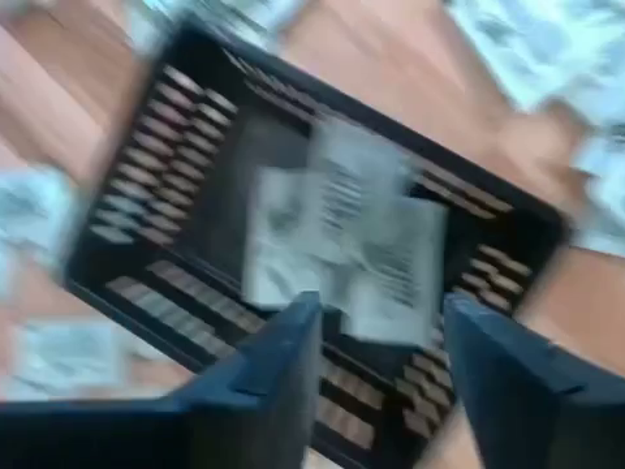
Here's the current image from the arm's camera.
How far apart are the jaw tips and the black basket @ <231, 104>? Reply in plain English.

Approximately 13.7 cm.

